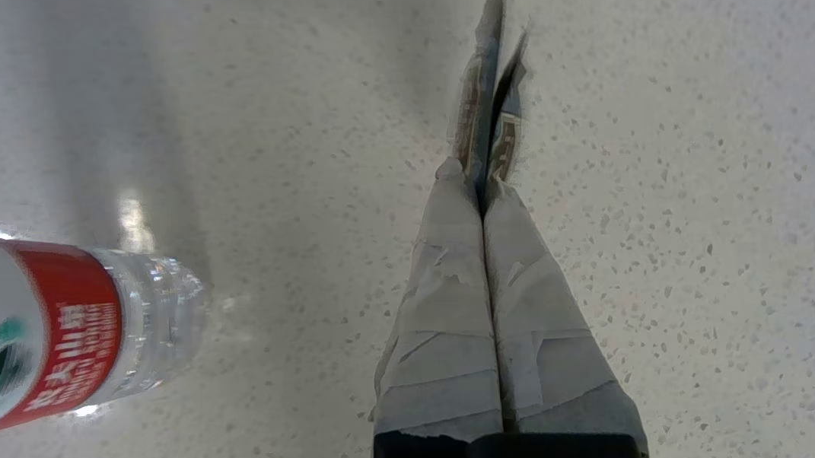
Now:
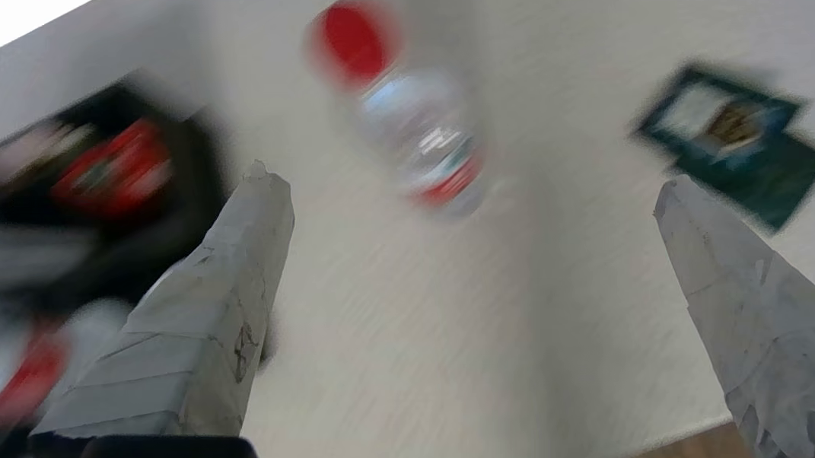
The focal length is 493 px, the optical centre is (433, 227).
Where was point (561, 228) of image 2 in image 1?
[330, 352]
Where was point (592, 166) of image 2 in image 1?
[360, 241]
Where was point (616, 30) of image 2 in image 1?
[359, 12]
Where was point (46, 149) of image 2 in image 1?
out of view
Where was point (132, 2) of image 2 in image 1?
out of view
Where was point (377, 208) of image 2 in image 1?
hidden
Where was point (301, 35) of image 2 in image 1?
out of view
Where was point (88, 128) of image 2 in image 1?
out of view
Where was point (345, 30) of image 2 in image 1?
out of view
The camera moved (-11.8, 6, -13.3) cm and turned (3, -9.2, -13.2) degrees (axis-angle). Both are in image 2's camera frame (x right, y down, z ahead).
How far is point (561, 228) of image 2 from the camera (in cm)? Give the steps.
Match in image 1: (330, 352)
Lens distortion: small
With the camera's turn undone = (330, 352) rotated by (-3, 9.2, 13.2) degrees = (381, 359)
Disparity in x = 381 − 561 = -180 px
Pixels from centre = 381 − 433 = -52 px
Depth = (focal length × move right − pixels from centre × move ahead) / disparity = (493 × (-11.8) − (-52) × (-13.3)) / (-180) = (-5817.4 − 691.6) / (-180) = -6509 / (-180) = 36.2 cm
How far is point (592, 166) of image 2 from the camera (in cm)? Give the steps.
Match in image 1: (360, 241)
Lens distortion: small
With the camera's turn undone = (360, 241) rotated by (-3, 9.2, 13.2) degrees = (435, 259)
Disparity in x = 435 − 592 = -157 px
Pixels from centre = 435 − 433 = 2 px
Depth = (focal length × move right − pixels from centre × move ahead) / disparity = (493 × (-11.8) − 2 × (-13.3)) / (-157) = (-5817.4 − (-26.6)) / (-157) = -5790.8 / (-157) = 36.9 cm
